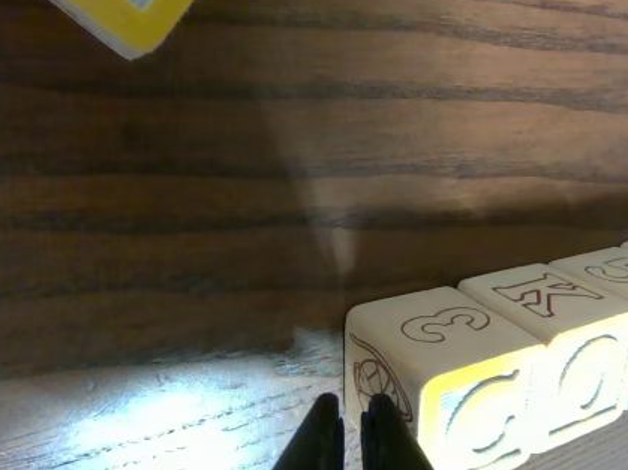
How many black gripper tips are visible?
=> Two
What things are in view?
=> Lettered blocks, a wooden surface, a yellow-edged object, black gripper tips
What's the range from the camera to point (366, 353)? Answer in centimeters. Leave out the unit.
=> 9.9
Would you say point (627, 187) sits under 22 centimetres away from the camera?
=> yes
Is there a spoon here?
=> No, none in view.
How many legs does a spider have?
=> Eight
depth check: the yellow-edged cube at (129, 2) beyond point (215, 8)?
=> no
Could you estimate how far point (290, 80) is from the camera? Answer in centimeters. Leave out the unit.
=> 8.9
